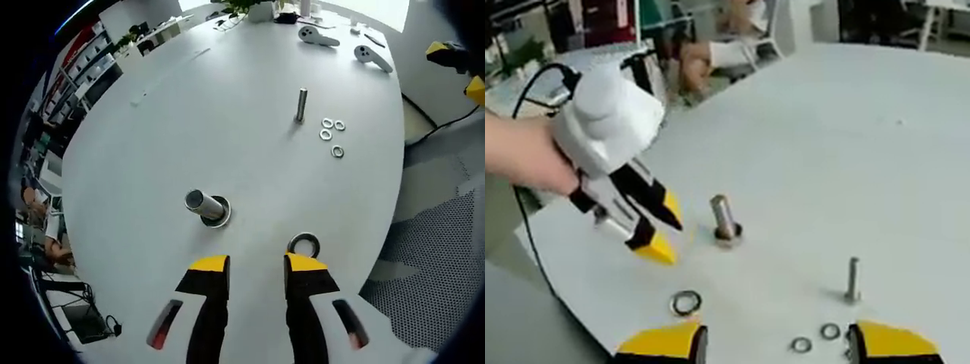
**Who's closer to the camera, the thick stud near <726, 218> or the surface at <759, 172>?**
the thick stud near <726, 218>

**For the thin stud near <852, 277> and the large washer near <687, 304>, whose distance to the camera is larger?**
the large washer

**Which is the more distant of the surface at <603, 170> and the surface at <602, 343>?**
the surface at <602, 343>

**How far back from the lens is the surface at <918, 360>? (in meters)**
about 0.074 meters

